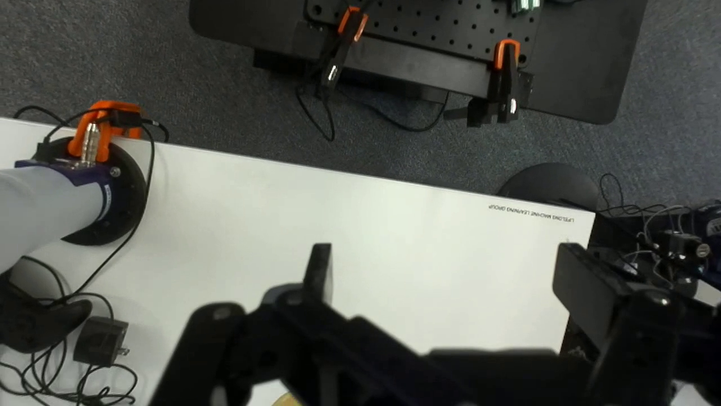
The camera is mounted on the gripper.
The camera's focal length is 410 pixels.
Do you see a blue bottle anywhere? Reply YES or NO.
NO
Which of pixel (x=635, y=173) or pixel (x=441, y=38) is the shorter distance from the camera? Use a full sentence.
In the comparison between pixel (x=635, y=173) and pixel (x=441, y=38), the closer to the camera is pixel (x=441, y=38).
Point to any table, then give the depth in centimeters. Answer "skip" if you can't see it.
(x=236, y=225), 64.6 cm
